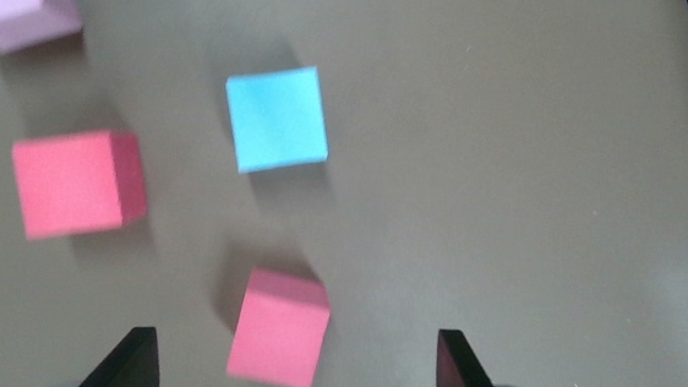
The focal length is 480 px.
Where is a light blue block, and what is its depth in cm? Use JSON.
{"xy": [278, 123], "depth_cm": 31.0}
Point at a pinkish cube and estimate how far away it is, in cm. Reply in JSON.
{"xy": [283, 319], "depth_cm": 32.0}
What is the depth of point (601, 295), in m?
0.40
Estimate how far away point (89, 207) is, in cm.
30.4
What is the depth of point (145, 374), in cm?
14.1
